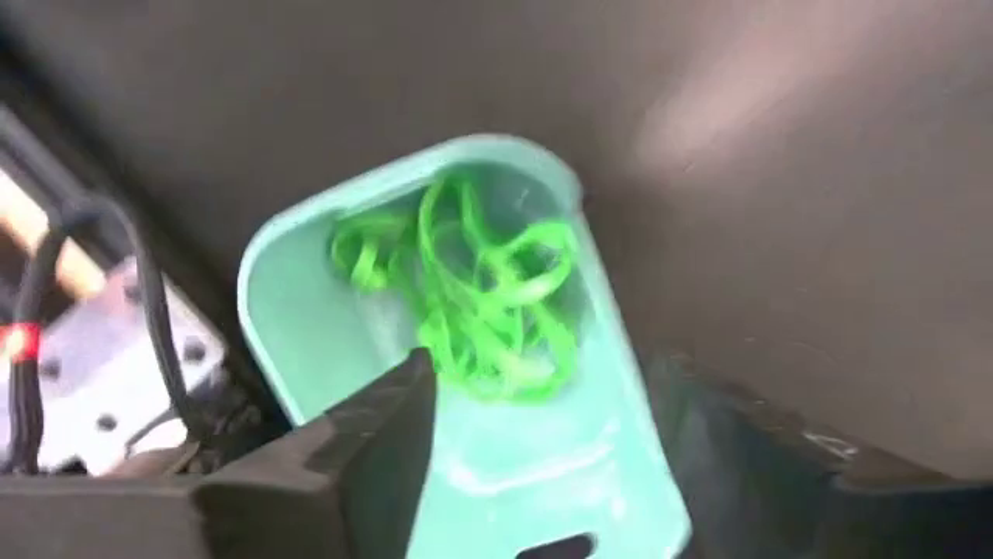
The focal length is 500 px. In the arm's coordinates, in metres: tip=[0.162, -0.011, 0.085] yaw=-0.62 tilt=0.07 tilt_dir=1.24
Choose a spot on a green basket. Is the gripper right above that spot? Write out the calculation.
Green basket: pixel (550, 468)
Spot straight below the gripper: (535, 290)
Gap right in the image ≈ 0.009 m
Gap up in the image ≈ -0.086 m
Image right, in the arm's axes = (cos(yaw), sin(yaw)) = (cos(-0.62), sin(-0.62)) = (0.814, -0.581)
Image up, in the arm's axes = (-sin(yaw), cos(yaw)) = (0.581, 0.814)
Move = gap right · image right + gap up · image up = 0.009 · (0.814, -0.581) + (-0.086) · (0.581, 0.814) = (-0.043, -0.075) m
New position = tip + move = (0.162, -0.011) + (-0.043, -0.075) = (0.119, -0.086) m
Distance to move = √((-0.043)² + (-0.075)²) = 0.086 m
Lined up (within 0.02 m)? 0.086 ≥ 0.02, so no
